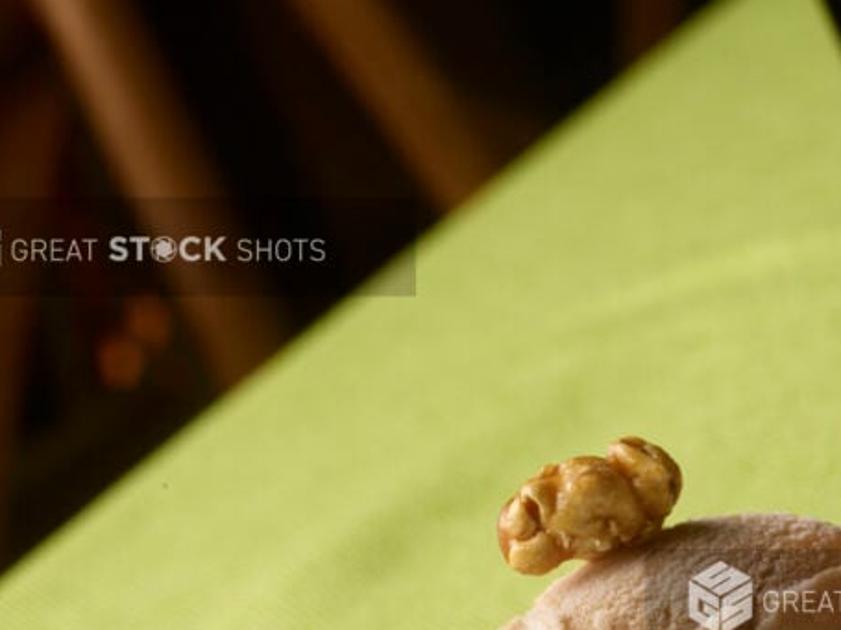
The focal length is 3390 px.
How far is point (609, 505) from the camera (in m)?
0.45
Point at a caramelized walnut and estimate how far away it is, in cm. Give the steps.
Location: (588, 507)
Endpoints: (501, 545), (679, 468)
Size in the image = √((679 − 501)² + (545 − 468)²) = 194 px
Real size ≈ 2.6 cm
Depth = focal length × real size / size in the image = 3390 × 2.6 / 194 = 45.4 cm
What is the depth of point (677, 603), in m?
0.45
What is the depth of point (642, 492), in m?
0.45
